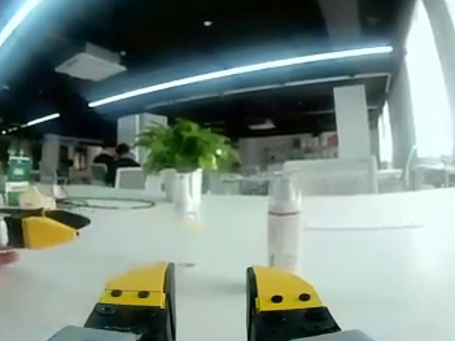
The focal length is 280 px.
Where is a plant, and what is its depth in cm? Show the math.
Pixel: (184, 147)
Endpoints: (187, 121), (187, 171)
Size in pixels = 171 − 121 = 50 px
Physical size ≈ 17.9 cm
Distance = focal length × physical size / size in pixels = 280 × 17.9 / 50 = 100.2 cm
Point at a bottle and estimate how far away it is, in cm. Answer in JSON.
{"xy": [284, 218], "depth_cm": 25.7}
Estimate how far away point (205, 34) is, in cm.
335.2
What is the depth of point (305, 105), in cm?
545.3
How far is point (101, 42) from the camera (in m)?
3.308
